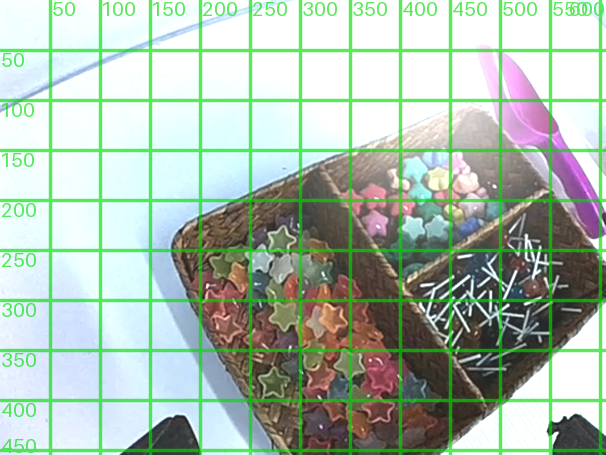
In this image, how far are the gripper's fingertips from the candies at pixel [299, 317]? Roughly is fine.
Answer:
The candies at pixel [299, 317] lies roughly 223 millimeters from the fingertips.
